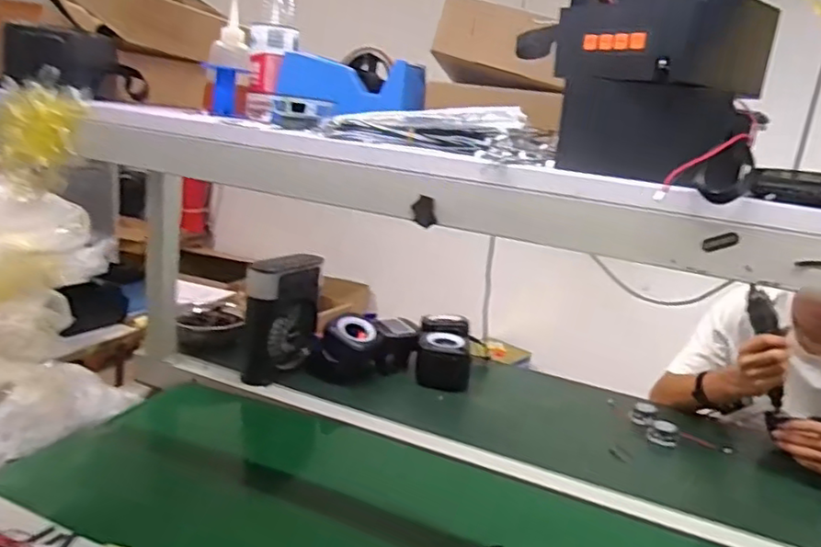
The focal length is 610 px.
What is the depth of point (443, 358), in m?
1.26
